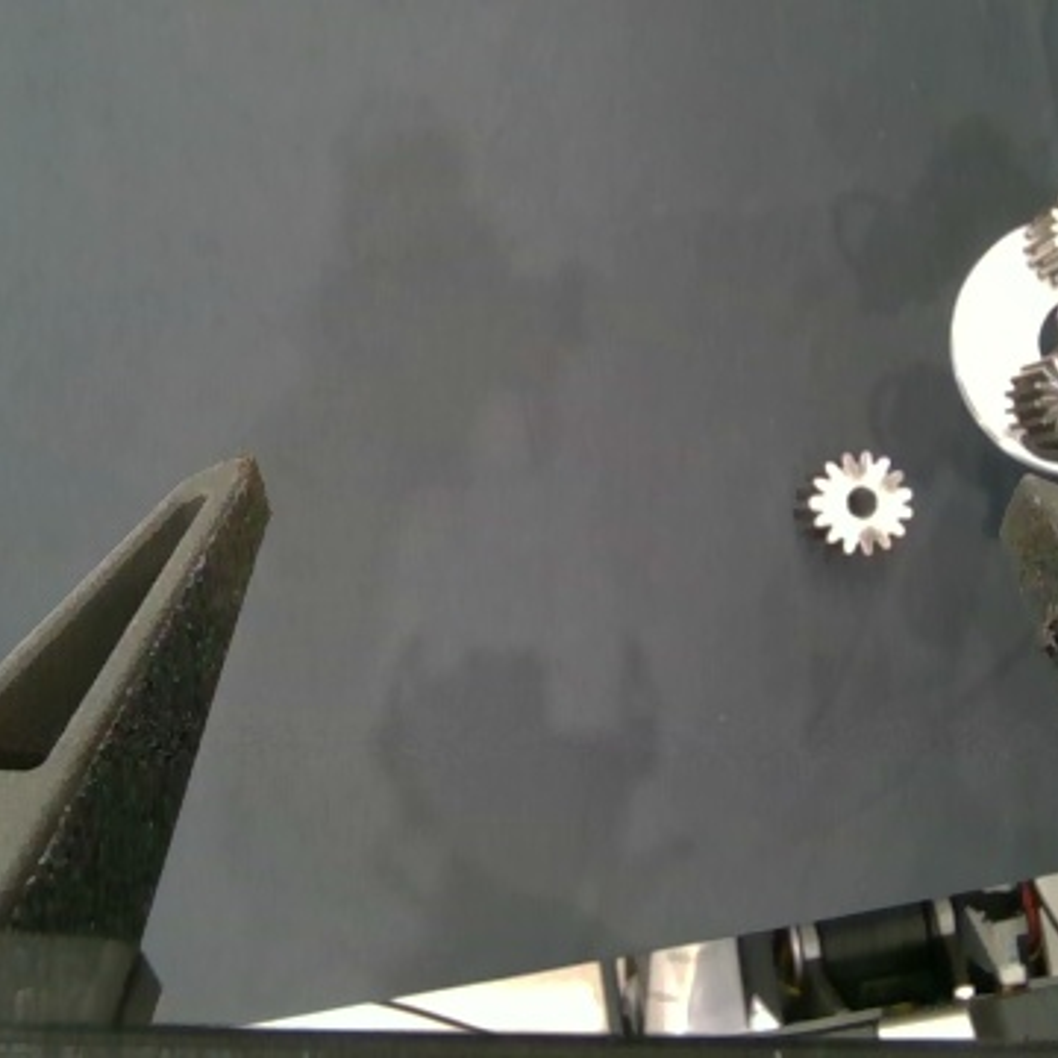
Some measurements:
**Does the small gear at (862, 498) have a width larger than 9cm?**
no

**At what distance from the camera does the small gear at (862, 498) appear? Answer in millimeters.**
Somewhere near 469mm.

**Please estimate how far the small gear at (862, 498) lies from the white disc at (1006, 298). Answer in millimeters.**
Approximately 140mm.

